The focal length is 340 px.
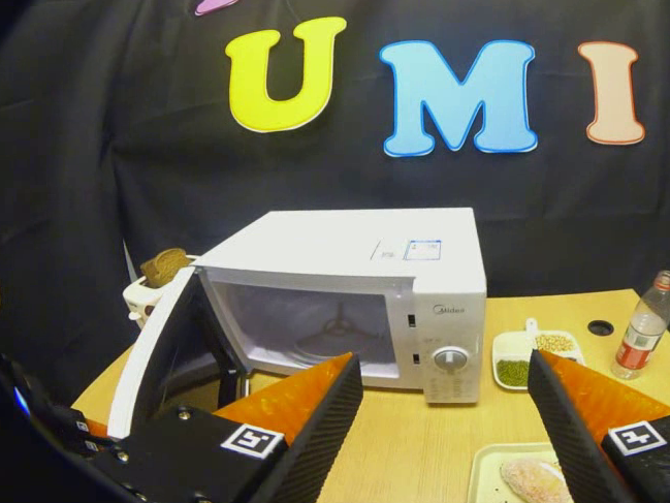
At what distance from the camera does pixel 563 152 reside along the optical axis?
0.56m

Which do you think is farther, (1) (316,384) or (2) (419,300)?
(2) (419,300)

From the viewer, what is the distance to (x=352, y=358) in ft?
0.49

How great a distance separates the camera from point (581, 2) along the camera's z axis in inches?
15.29

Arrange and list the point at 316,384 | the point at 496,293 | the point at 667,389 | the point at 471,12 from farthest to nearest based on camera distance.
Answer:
the point at 496,293
the point at 471,12
the point at 667,389
the point at 316,384

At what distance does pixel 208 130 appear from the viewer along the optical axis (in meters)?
0.77

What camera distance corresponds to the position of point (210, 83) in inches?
28.15

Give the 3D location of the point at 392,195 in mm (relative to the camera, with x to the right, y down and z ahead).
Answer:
(129, -143, 731)

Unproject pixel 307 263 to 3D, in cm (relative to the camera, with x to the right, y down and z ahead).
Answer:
(-3.8, 1.9, 43.8)

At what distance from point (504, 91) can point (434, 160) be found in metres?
0.24

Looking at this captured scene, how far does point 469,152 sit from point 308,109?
0.39 m

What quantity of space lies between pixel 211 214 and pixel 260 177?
193mm

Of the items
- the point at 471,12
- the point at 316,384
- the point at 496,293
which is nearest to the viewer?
the point at 316,384

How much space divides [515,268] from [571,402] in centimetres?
71.6

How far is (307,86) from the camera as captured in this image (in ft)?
2.23

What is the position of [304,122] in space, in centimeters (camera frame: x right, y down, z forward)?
(-8.8, -32.9, 71.3)

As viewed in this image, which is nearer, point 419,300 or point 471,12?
point 419,300

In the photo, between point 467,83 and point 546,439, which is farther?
point 467,83

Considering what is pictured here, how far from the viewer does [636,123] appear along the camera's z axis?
46.2 centimetres

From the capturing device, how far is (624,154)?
0.51 metres

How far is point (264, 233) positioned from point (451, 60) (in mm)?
558

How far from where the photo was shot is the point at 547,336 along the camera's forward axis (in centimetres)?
49.5

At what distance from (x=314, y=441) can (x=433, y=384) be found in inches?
14.13
